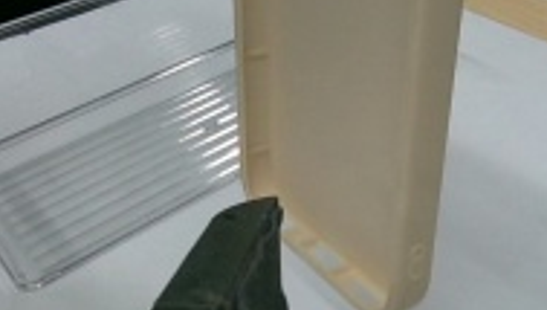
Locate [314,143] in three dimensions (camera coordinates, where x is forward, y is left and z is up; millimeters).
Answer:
(176, -12, 3)

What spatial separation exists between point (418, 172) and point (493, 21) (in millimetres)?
339

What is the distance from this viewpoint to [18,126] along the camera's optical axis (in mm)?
395

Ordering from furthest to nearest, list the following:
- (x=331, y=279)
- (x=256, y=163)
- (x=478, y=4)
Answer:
(x=478, y=4)
(x=256, y=163)
(x=331, y=279)

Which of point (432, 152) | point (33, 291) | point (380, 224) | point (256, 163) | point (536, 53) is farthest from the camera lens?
point (536, 53)

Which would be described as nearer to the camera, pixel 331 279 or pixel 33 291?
pixel 331 279

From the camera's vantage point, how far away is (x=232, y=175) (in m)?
0.33

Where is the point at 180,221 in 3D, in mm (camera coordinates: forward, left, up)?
(311, 43, -32)

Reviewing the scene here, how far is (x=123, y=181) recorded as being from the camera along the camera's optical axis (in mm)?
341

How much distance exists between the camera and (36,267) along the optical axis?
298 mm

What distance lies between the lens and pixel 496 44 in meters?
0.41

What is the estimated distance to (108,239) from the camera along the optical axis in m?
0.31

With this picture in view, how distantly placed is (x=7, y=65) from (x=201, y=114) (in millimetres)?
158

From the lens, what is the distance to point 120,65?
439 millimetres

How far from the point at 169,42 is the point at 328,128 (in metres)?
0.31

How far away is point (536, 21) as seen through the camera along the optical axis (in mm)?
463

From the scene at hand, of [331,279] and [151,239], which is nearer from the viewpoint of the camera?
[331,279]

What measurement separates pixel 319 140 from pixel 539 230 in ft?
0.50

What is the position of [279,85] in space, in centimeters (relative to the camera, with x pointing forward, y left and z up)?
(18.6, -0.2, 2.0)

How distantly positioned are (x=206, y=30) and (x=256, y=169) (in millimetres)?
281

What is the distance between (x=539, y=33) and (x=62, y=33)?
346 mm

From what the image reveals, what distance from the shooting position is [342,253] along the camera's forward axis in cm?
17.4

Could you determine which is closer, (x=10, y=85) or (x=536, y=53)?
(x=536, y=53)
